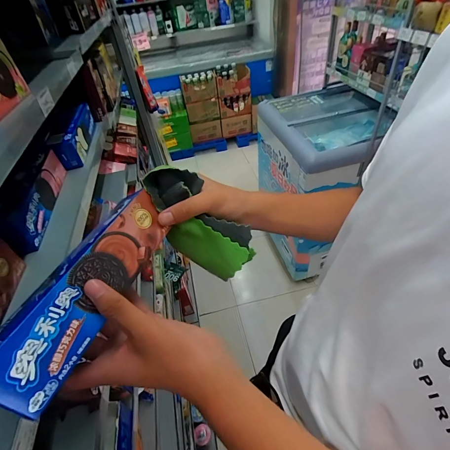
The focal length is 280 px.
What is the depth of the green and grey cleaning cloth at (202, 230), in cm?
33.7
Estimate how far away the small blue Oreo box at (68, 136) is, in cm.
59.5
